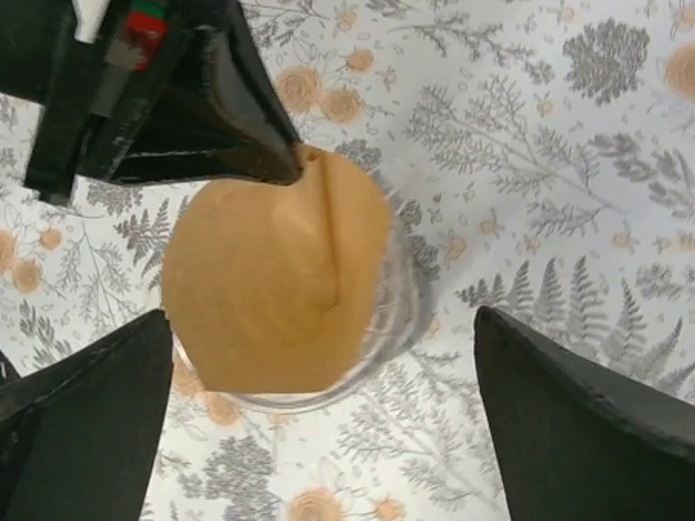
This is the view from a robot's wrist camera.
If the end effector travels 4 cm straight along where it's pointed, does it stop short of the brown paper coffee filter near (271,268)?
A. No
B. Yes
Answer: B
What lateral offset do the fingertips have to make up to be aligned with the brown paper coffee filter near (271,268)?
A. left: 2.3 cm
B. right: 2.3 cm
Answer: A
